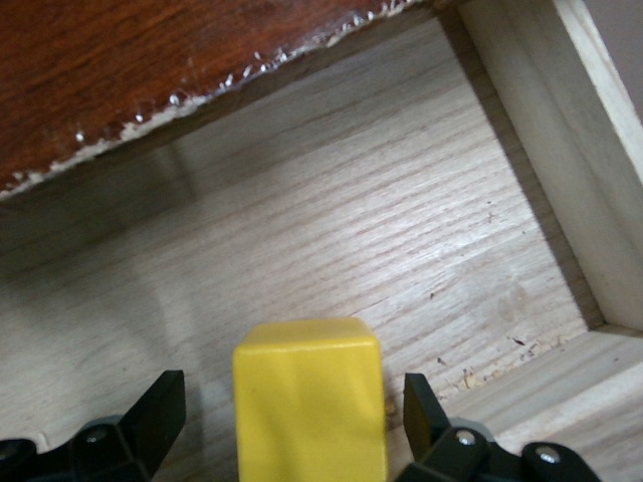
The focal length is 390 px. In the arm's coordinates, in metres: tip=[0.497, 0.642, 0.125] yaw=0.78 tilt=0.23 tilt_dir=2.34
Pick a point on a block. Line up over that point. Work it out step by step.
Block: pixel (310, 401)
Going straight down, the gripper lands at: (298, 383)
Error right in the picture ≈ 0.006 m
Error up in the picture ≈ 0.004 m
Picture right, in the arm's axes = (cos(yaw), sin(yaw)) = (cos(0.78), sin(0.78)) = (0.711, 0.703)
Picture up, in the arm's axes = (-sin(yaw), cos(yaw)) = (-0.703, 0.711)
Move = error right × picture right + error up × picture up = 0.006 × (0.711, 0.703) + 0.004 × (-0.703, 0.711) = (0.001, 0.007) m
New position = tip + move = (0.497, 0.642) + (0.001, 0.007) = (0.498, 0.649) m
Length of the move = √(0.001² + 0.007²) = 0.007 m
Lined up already (within 0.02 m)? 0.007 < 0.02, so yes
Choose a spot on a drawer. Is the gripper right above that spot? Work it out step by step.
Drawer: pixel (351, 221)
Going straight down, the gripper lands at: (298, 383)
Error right in the picture ≈ 0.024 m
Error up in the picture ≈ 0.070 m
Picture right, in the arm's axes = (cos(yaw), sin(yaw)) = (cos(0.78), sin(0.78)) = (0.711, 0.703)
Picture up, in the arm's axes = (-sin(yaw), cos(yaw)) = (-0.703, 0.711)
Move = error right × picture right + error up × picture up = 0.024 × (0.711, 0.703) + 0.070 × (-0.703, 0.711) = (-0.032, 0.067) m
New position = tip + move = (0.497, 0.642) + (-0.032, 0.067) = (0.465, 0.709) m
Length of the move = √((-0.032)² + 0.067²) = 0.074 m
Lined up (within 0.02 m)? 0.074 ≥ 0.02, so no
